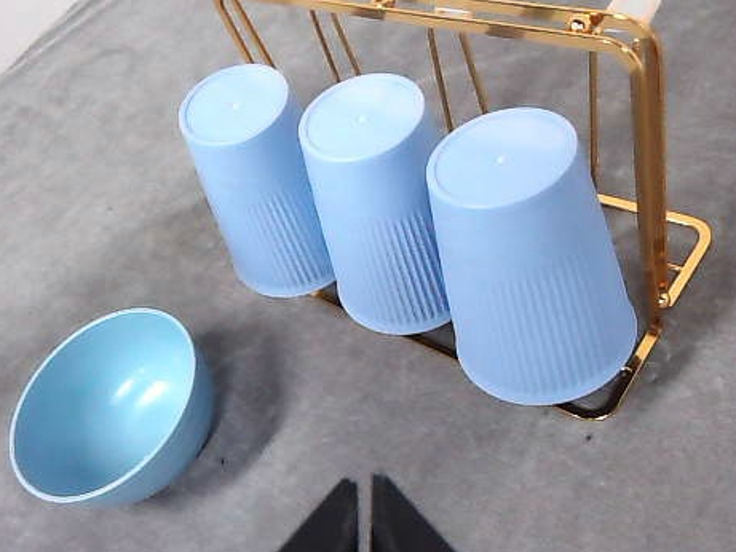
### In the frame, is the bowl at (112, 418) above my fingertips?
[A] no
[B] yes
B

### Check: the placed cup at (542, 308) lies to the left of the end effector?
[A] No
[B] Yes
A

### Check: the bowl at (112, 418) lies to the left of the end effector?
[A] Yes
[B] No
A

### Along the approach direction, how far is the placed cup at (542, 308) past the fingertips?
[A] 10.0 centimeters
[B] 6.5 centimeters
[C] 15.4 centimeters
C

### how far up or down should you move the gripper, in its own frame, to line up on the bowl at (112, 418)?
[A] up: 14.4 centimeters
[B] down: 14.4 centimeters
B

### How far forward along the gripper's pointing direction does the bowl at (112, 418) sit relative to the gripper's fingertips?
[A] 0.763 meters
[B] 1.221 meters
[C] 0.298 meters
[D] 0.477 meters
C

